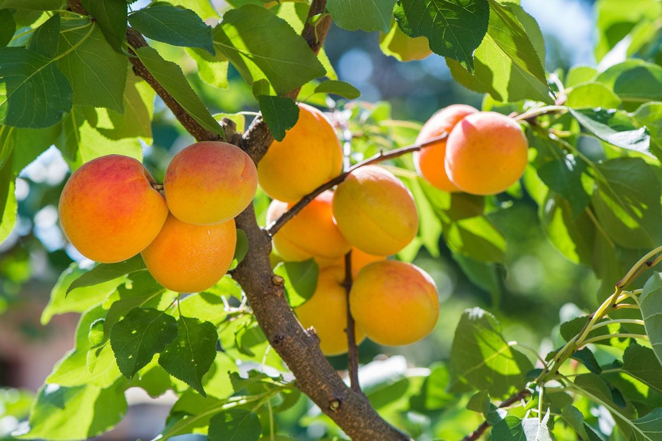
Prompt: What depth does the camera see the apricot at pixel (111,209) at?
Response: around 43.4 cm

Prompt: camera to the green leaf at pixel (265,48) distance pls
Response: around 47.9 cm

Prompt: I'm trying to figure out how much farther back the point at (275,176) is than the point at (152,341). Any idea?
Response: around 7.7 cm

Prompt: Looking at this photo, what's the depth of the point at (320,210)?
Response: around 58.7 cm

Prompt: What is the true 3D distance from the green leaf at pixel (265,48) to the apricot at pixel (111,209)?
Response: around 11.3 cm

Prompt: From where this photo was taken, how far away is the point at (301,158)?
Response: around 53.8 cm

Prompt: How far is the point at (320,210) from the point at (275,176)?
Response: around 5.5 cm

